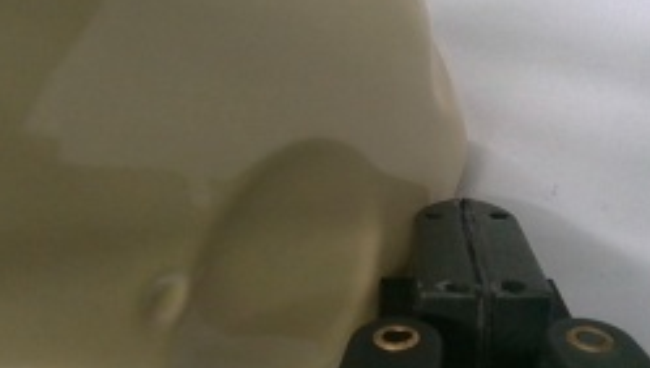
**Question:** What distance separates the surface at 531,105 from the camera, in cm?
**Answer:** 12.1 cm

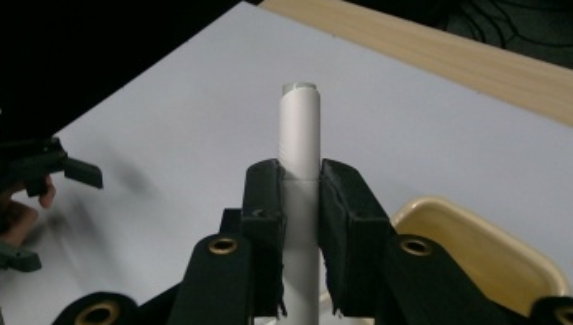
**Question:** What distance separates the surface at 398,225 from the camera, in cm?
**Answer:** 20.4 cm

